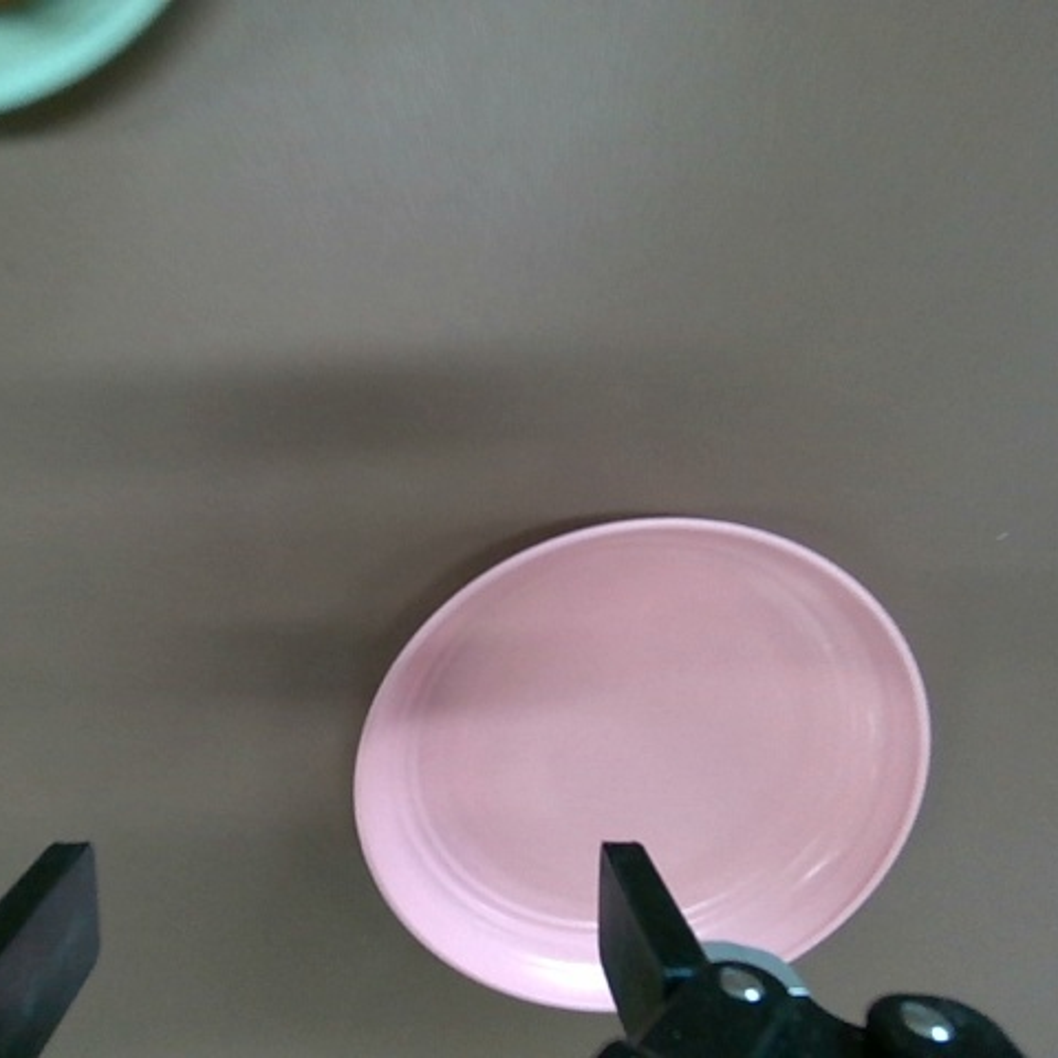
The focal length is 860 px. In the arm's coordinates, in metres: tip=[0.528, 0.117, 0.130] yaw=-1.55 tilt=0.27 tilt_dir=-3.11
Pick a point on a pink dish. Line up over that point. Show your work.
Pink dish: pixel (646, 761)
Where the gripper would land: (370, 578)
Offset right in the picture ≈ 0.099 m
Offset up in the picture ≈ -0.076 m
Picture right, in the arm's axes = (cos(yaw), sin(yaw)) = (cos(-1.55), sin(-1.55)) = (0.021, -1.000)
Picture up, in the arm's axes = (-sin(yaw), cos(yaw)) = (1.000, 0.021)
Move = offset right · picture right + offset up · picture up = 0.099 · (0.021, -1.000) + (-0.076) · (1.000, 0.021) = (-0.074, -0.101) m
Target = tip + move = (0.528, 0.117) + (-0.074, -0.101) = (0.454, 0.016) m
Distance to move = √((-0.074)² + (-0.101)²) = 0.125 m
Already lined up (within 0.02 m)? 0.125 ≥ 0.02, so no
